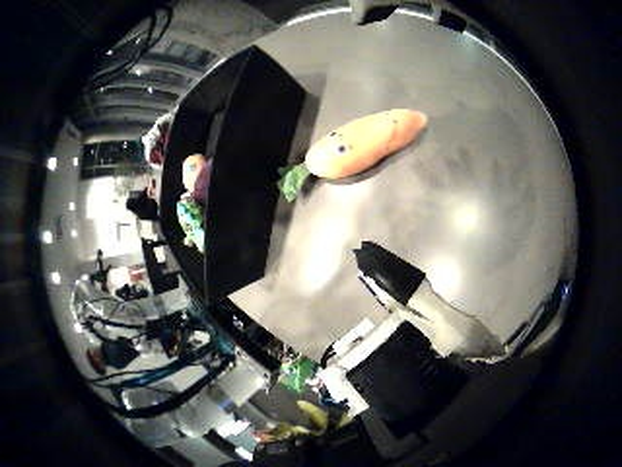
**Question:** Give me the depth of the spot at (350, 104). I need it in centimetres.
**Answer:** 18

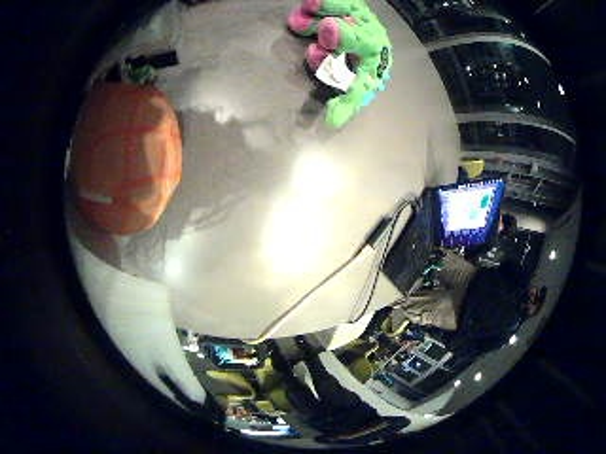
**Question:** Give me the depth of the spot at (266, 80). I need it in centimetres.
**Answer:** 12

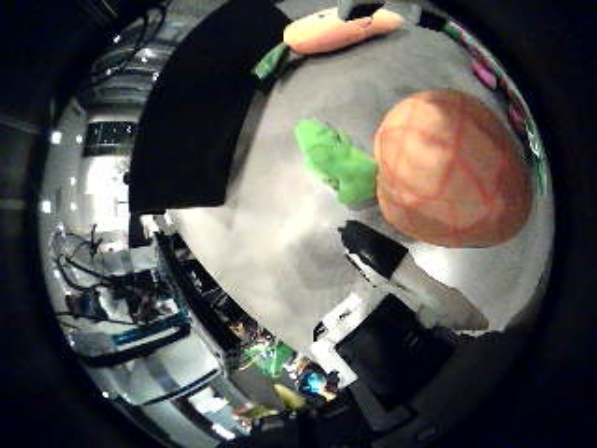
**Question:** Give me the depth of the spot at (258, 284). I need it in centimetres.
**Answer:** 19

